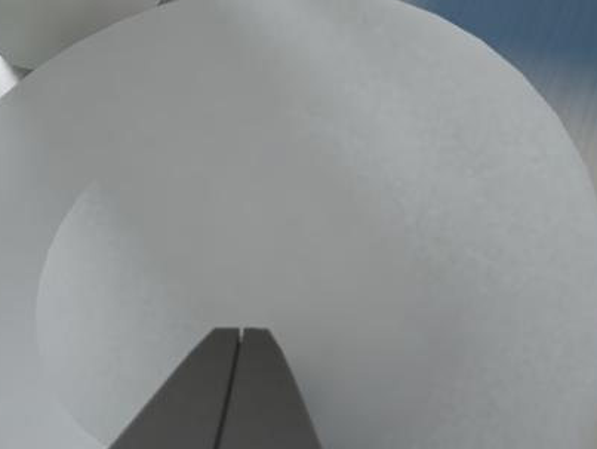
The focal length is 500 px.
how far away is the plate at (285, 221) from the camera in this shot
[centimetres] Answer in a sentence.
The estimated depth of the plate at (285, 221) from the camera is 13.7 centimetres.
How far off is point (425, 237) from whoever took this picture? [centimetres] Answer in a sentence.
The camera is separated from point (425, 237) by 12.5 centimetres.
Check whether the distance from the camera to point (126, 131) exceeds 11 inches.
Nope.
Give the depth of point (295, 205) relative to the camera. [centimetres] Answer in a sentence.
Along the camera's viewing axis, point (295, 205) is 13.9 centimetres out.
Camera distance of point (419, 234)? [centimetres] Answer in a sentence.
The depth of point (419, 234) is 12.6 centimetres.
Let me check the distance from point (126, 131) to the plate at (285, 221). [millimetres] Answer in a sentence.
Between point (126, 131) and the plate at (285, 221), the distance is 65 millimetres.
